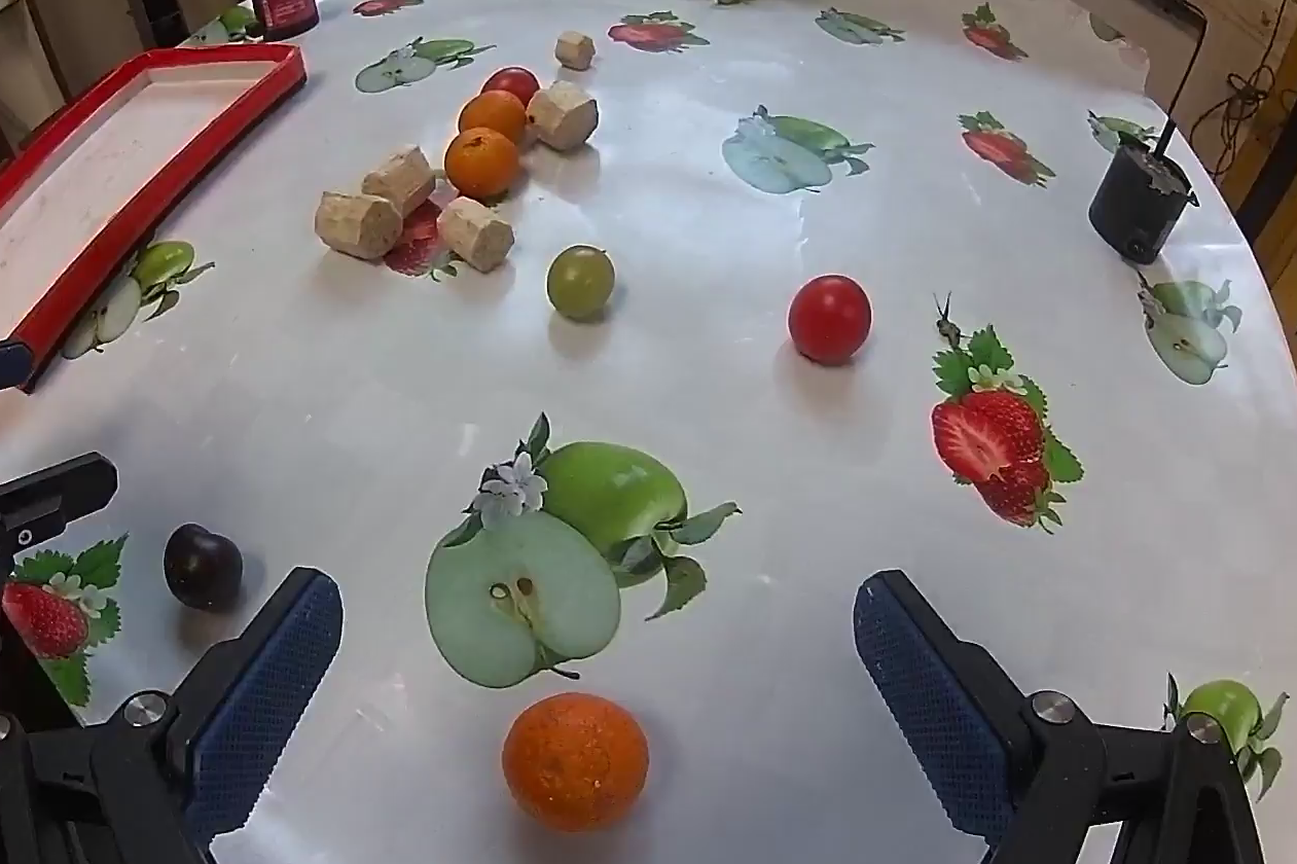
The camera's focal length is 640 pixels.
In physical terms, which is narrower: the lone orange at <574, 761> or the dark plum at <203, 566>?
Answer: The dark plum.
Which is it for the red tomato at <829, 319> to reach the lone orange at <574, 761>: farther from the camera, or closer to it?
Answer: Closer.
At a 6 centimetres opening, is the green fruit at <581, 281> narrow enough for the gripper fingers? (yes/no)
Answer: Yes.
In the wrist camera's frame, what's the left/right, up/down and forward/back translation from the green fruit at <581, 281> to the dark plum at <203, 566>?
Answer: 11.5 centimetres to the left, then 9.5 centimetres down, then 7.2 centimetres back.
